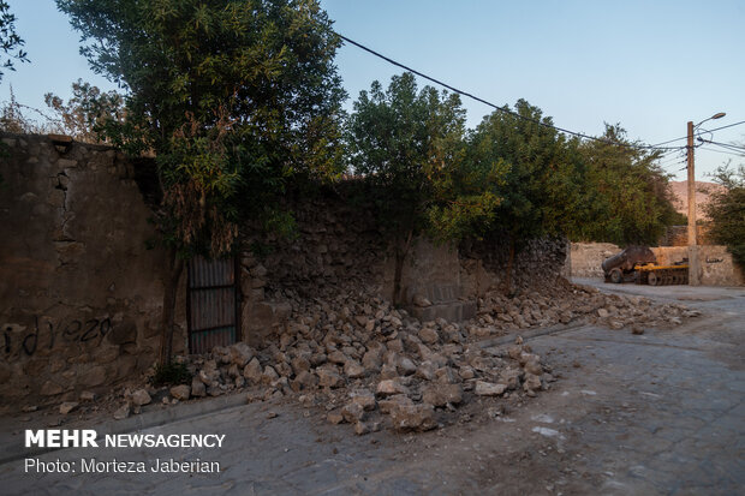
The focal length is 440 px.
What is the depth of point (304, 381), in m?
5.402
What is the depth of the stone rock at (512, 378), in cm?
527.3
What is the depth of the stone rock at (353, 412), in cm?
444.9
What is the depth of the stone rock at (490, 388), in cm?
500.0
